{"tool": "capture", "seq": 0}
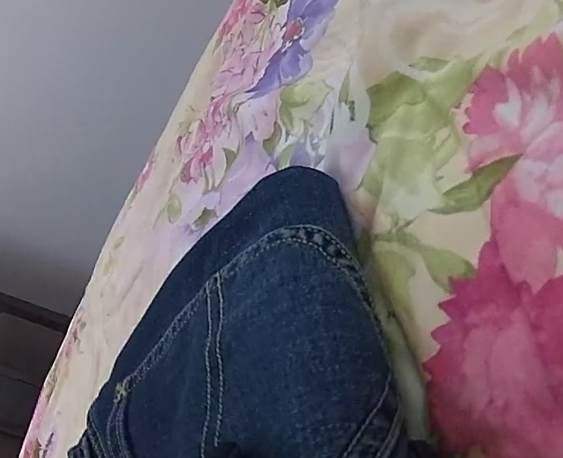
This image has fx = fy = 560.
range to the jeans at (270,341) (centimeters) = 14.8
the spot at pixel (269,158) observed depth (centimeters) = 29.3
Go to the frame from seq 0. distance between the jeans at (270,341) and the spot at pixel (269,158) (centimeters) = 15.9
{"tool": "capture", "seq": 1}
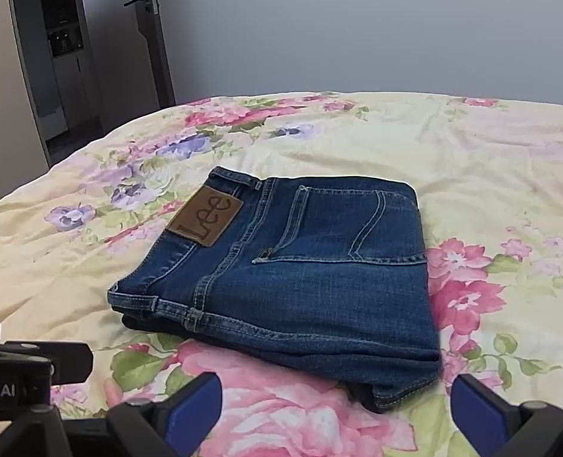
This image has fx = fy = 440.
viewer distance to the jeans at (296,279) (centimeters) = 34.2
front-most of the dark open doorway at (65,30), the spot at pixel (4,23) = spot at pixel (4,23)
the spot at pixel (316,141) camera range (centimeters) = 70.5
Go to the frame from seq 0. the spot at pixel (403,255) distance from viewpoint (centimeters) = 15.6
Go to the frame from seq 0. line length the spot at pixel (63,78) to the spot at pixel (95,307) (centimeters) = 137.3
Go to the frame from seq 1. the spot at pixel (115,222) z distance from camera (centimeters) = 58.8
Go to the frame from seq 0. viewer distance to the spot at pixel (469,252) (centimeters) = 13.5
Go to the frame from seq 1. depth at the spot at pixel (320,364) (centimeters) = 29.2
